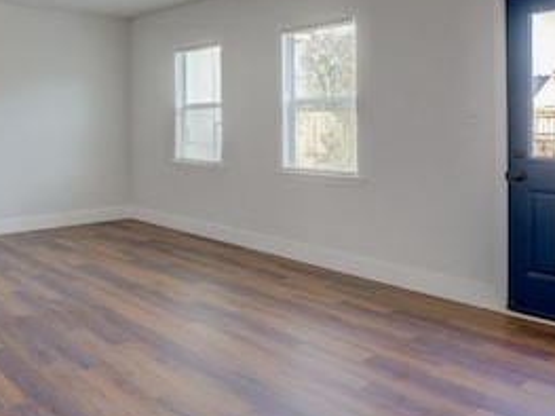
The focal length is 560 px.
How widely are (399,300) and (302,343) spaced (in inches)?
43.6

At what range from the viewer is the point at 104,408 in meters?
2.53

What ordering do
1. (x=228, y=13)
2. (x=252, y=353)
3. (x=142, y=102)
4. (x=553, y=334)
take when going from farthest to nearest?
(x=142, y=102)
(x=228, y=13)
(x=553, y=334)
(x=252, y=353)

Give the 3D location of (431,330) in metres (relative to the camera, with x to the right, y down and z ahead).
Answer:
(0.87, 0.69, 3.74)

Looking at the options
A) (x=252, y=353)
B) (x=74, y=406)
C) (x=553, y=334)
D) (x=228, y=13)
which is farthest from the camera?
(x=228, y=13)

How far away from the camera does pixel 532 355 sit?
11.4ft

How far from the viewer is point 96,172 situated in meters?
6.74

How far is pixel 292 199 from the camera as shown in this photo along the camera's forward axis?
5.24 m

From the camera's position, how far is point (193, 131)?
630cm

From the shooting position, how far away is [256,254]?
214 inches

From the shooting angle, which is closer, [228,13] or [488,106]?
[488,106]

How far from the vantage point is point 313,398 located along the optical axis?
2.80 metres

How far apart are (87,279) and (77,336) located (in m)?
1.16

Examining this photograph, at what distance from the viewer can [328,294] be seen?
4.32 metres

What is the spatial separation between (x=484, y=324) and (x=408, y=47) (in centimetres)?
195

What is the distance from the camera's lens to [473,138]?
161 inches

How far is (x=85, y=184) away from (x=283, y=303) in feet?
12.0

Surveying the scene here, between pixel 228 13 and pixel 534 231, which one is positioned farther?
pixel 228 13

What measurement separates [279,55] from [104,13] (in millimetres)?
2635

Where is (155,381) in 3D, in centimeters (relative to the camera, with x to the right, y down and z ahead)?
(-62, 83, 282)

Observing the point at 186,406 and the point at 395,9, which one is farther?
the point at 395,9

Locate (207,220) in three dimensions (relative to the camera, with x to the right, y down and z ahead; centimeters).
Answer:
(-80, 11, 610)

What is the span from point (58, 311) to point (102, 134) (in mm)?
3564
